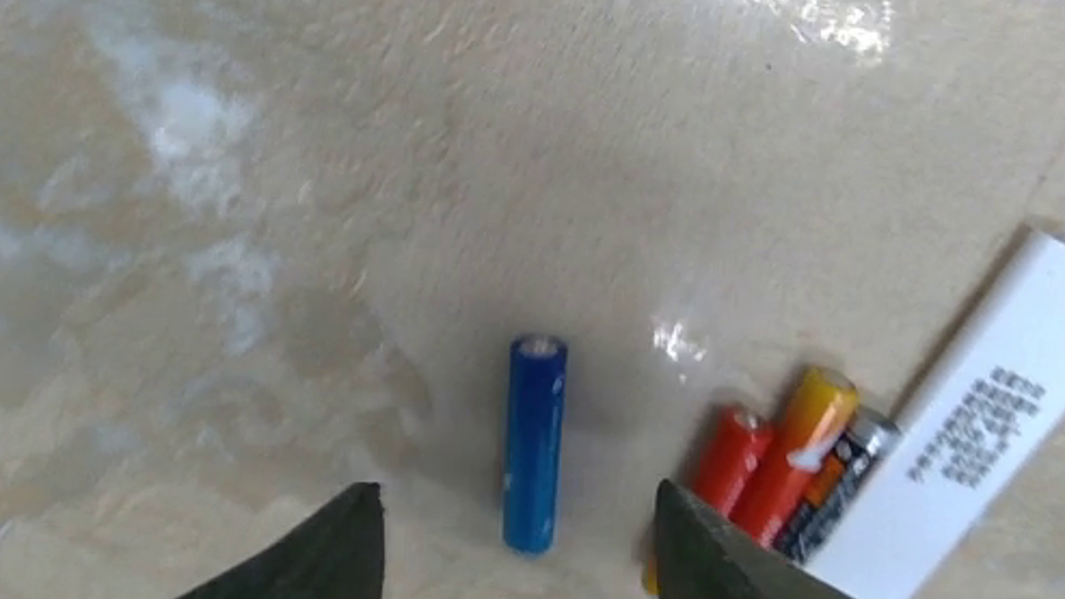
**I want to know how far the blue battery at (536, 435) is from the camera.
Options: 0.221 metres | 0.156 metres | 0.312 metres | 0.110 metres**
0.156 metres

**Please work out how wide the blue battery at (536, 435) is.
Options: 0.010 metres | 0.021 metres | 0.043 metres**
0.010 metres

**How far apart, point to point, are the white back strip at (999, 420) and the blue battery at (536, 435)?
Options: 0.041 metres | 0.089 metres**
0.089 metres

